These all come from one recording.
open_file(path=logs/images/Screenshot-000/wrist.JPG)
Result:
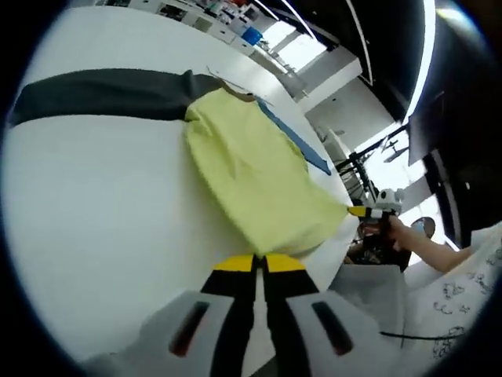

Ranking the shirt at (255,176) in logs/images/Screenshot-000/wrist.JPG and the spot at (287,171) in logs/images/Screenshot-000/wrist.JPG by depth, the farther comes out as the spot at (287,171) in logs/images/Screenshot-000/wrist.JPG.
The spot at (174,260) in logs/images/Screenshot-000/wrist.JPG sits 12.4 centimetres from the camera.
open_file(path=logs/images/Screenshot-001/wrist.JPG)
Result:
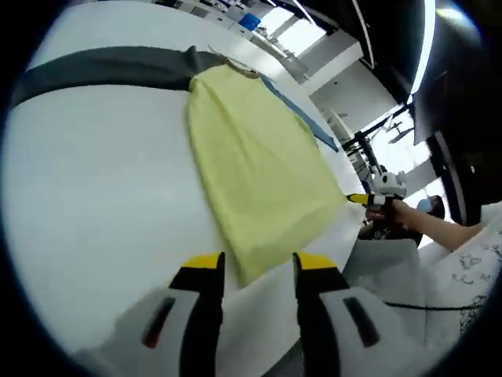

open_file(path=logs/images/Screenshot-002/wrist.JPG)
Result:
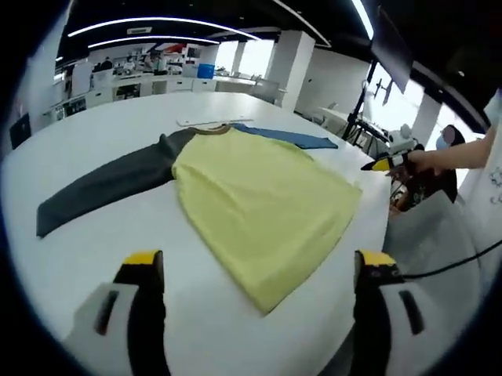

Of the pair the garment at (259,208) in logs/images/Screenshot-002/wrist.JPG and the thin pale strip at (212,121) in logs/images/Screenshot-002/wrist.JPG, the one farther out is the thin pale strip.
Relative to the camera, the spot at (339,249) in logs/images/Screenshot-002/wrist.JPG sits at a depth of 22.2 centimetres.
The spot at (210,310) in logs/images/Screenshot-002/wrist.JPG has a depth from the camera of 12.3 centimetres.
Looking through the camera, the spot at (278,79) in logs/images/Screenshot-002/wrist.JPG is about 396.8 centimetres away.
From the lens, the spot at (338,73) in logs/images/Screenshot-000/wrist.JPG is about 330.1 centimetres away.
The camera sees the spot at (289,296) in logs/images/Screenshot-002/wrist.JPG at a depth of 15.2 centimetres.
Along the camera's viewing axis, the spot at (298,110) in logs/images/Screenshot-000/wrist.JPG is 89.9 centimetres out.
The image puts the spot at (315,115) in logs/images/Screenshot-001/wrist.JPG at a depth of 71.5 centimetres.
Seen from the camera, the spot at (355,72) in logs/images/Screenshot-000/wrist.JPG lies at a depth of 330.1 centimetres.
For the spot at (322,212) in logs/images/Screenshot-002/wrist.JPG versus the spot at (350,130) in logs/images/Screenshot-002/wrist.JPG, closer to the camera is the spot at (322,212) in logs/images/Screenshot-002/wrist.JPG.
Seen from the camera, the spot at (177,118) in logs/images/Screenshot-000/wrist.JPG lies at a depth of 20.7 centimetres.
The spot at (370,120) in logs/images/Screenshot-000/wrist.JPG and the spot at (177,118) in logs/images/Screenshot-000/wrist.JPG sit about 541.5 centimetres from each other.
